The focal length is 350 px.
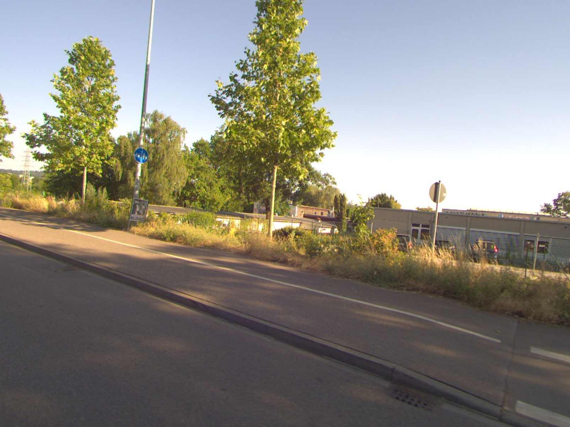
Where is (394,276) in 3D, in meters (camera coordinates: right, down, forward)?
(2.48, 1.39, 7.81)

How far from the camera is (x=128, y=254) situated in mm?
8983

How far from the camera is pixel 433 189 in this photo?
10.2 meters

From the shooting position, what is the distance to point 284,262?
945 centimetres

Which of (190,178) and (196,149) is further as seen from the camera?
(196,149)

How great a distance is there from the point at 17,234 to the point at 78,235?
153cm

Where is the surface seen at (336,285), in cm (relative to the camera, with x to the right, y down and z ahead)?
(109, 145, 729)

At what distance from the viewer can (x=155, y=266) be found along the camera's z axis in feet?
25.4

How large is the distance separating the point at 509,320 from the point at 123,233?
12.2 metres

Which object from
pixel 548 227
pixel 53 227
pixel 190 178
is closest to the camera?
pixel 53 227

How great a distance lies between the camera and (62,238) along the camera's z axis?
10749 millimetres

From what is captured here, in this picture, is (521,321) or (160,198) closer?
(521,321)

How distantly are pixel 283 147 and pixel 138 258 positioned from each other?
4.65 meters

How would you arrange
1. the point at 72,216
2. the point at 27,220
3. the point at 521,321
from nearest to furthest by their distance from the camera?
the point at 521,321 < the point at 27,220 < the point at 72,216

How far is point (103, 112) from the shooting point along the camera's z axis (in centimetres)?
1846

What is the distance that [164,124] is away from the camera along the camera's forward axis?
55.2 metres

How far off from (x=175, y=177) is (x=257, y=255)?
5080cm

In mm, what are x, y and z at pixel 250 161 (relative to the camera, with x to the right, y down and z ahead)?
(-1111, -1653, 11678)

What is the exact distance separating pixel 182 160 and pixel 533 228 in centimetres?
5472

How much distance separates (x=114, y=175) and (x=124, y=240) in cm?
5640

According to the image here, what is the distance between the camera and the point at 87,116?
18855mm

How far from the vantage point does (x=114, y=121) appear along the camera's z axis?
19302mm

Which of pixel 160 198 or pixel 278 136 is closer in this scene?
pixel 278 136
